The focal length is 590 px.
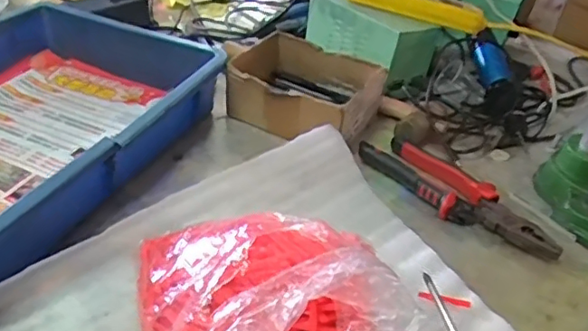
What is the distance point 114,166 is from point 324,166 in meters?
0.207

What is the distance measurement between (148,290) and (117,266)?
0.185ft

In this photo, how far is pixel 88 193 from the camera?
1.800 ft

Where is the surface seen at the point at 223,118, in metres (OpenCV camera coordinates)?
(-0.086, -0.058, 0.719)

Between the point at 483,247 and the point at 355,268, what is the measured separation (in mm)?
238

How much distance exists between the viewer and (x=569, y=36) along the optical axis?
1069mm

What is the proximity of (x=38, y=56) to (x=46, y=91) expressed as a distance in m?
0.088

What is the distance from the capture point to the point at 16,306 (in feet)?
1.496

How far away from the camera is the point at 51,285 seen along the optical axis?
473 millimetres

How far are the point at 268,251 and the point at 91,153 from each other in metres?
0.199

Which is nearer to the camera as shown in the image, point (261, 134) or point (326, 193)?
point (326, 193)

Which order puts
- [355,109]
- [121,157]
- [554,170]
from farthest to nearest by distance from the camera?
[355,109], [554,170], [121,157]

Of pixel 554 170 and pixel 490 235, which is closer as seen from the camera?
pixel 490 235

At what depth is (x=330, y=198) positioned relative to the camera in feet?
1.968

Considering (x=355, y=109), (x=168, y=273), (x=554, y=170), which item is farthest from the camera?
(x=355, y=109)

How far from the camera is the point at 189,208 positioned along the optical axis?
0.551m

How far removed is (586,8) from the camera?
98.4 centimetres

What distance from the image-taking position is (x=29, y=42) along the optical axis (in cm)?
78.1

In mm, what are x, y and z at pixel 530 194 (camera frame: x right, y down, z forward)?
(270, 34, 671)

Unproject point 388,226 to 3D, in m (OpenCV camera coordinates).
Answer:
(0.094, 0.061, 0.584)

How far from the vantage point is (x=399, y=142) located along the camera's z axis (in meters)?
0.670

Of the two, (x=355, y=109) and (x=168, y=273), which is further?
(x=355, y=109)

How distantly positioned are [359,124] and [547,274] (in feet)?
0.933
